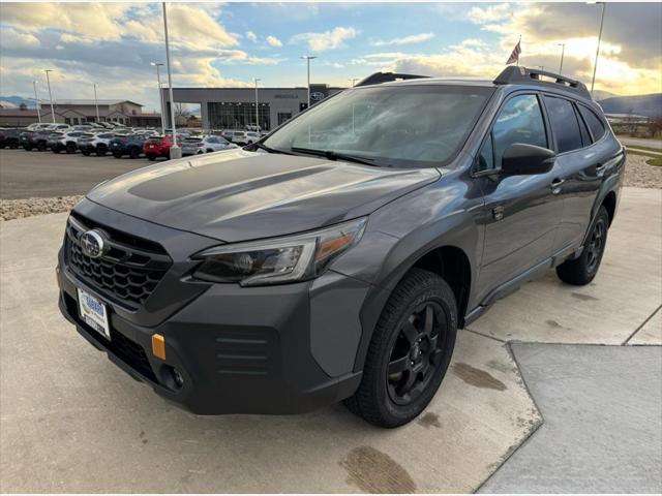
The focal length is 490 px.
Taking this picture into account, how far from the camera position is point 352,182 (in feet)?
7.46

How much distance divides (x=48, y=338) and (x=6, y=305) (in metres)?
0.80

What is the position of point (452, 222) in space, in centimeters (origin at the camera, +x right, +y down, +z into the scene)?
(59, -12, 237)

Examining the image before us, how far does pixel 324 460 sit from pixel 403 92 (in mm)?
2311

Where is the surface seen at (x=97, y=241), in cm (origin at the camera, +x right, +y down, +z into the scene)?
(-99, -3, 207)

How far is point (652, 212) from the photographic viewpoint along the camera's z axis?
8453 millimetres

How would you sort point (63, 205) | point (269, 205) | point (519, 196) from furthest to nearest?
point (63, 205)
point (519, 196)
point (269, 205)

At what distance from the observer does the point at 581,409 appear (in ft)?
8.81

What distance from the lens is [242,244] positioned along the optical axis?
1.80 m

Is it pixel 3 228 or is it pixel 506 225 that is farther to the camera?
pixel 3 228

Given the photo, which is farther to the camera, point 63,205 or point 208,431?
point 63,205

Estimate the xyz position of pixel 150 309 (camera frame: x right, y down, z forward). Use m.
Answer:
(-0.69, 0.23, 1.87)

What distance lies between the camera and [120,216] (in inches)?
82.0

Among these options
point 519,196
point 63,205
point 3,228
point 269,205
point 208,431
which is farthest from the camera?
point 63,205

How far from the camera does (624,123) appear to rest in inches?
2694

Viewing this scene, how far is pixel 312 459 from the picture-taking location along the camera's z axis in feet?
7.39

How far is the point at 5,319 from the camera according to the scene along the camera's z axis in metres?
3.54

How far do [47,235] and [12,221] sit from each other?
3.75 ft

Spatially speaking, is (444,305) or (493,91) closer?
(444,305)

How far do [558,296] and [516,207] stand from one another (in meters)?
1.92

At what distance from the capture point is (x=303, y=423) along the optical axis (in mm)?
2510

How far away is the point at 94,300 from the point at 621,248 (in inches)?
241

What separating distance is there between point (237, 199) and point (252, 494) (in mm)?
1234
